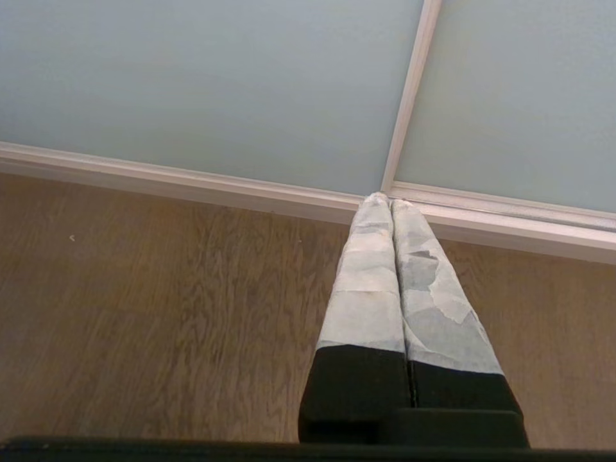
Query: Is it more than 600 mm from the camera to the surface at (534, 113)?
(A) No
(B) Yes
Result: A
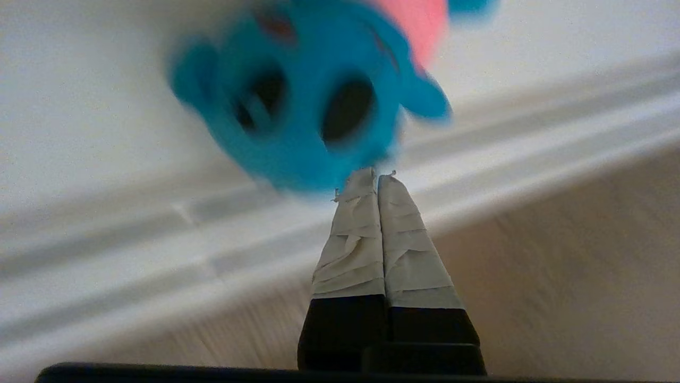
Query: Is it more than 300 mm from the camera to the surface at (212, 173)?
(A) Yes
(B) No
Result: B
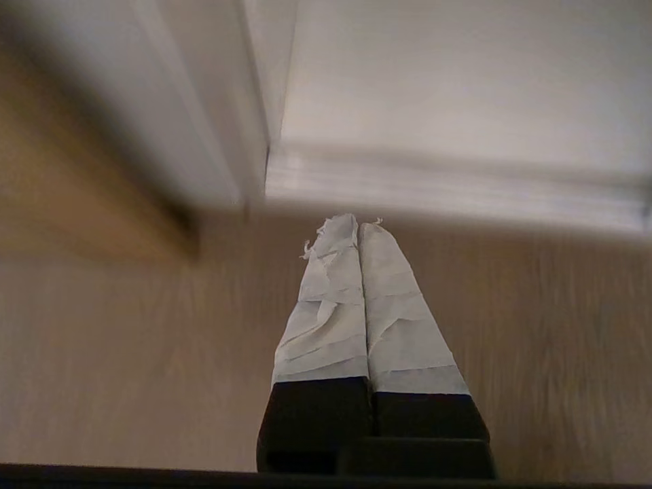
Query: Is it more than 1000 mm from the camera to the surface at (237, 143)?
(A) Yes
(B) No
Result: B
